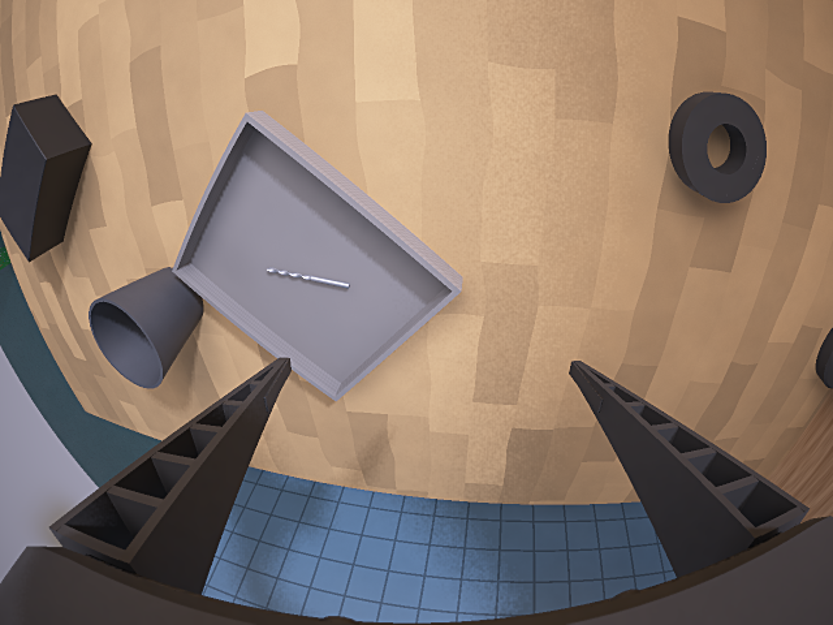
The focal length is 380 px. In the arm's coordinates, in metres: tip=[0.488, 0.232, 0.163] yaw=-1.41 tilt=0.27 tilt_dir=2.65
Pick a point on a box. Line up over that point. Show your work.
Box: pixel (40, 173)
Spot straight below the gripper: (457, 236)
Offset right in the picture ≈ -0.347 m
Offset up in the picture ≈ 0.073 m
Picture right, in the arm's axes = (cos(yaw), sin(yaw)) = (cos(-1.41), sin(-1.41)) = (0.160, -0.987)
Picture up, in the arm's axes = (-sin(yaw), cos(yaw)) = (0.987, 0.160)
Move = offset right × picture right + offset up × picture up = -0.347 × (0.160, -0.987) + 0.073 × (0.987, 0.160) = (0.017, 0.354) m
New position = tip + move = (0.488, 0.232) + (0.017, 0.354) = (0.505, 0.586) m
Distance to move = √(0.017² + 0.354²) = 0.354 m
Already lined up (within 0.02 m)? 0.354 ≥ 0.02, so no
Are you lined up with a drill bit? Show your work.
Drill bit: pixel (311, 277)
Spot straight below the gripper: (457, 236)
Offset right in the picture ≈ -0.102 m
Offset up in the picture ≈ -0.036 m
Picture right, in the arm's axes = (cos(yaw), sin(yaw)) = (cos(-1.41), sin(-1.41)) = (0.160, -0.987)
Picture up, in the arm's axes = (-sin(yaw), cos(yaw)) = (0.987, 0.160)
Move = offset right × picture right + offset up × picture up = -0.102 × (0.160, -0.987) + (-0.036) × (0.987, 0.160) = (-0.052, 0.095) m
New position = tip + move = (0.488, 0.232) + (-0.052, 0.095) = (0.436, 0.327) m
Distance to move = √((-0.052)² + 0.095²) = 0.108 m
Lined up (within 0.02 m)? 0.108 ≥ 0.02, so no
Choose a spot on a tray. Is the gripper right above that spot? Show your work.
Tray: pixel (311, 238)
Spot straight below the gripper: (457, 236)
Offset right in the picture ≈ -0.101 m
Offset up in the picture ≈ -0.008 m
Picture right, in the arm's axes = (cos(yaw), sin(yaw)) = (cos(-1.41), sin(-1.41)) = (0.160, -0.987)
Picture up, in the arm's axes = (-sin(yaw), cos(yaw)) = (0.987, 0.160)
Move = offset right × picture right + offset up × picture up = -0.101 × (0.160, -0.987) + (-0.008) × (0.987, 0.160) = (-0.024, 0.098) m
New position = tip + move = (0.488, 0.232) + (-0.024, 0.098) = (0.464, 0.330) m
Distance to move = √((-0.024)² + 0.098²) = 0.101 m
Lined up (within 0.02 m)? 0.101 ≥ 0.02, so no
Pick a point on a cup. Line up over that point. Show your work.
Cup: pixel (156, 317)
Spot straight below the gripper: (457, 236)
Offset right in the picture ≈ -0.215 m
Offset up in the picture ≈ -0.051 m
Picture right, in the arm's axes = (cos(yaw), sin(yaw)) = (cos(-1.41), sin(-1.41)) = (0.160, -0.987)
Picture up, in the arm's axes = (-sin(yaw), cos(yaw)) = (0.987, 0.160)
Move = offset right × picture right + offset up × picture up = -0.215 × (0.160, -0.987) + (-0.051) × (0.987, 0.160) = (-0.085, 0.204) m
New position = tip + move = (0.488, 0.232) + (-0.085, 0.204) = (0.403, 0.436) m
Distance to move = √((-0.085)² + 0.204²) = 0.221 m
Already lined up (within 0.02 m)? 0.221 ≥ 0.02, so no
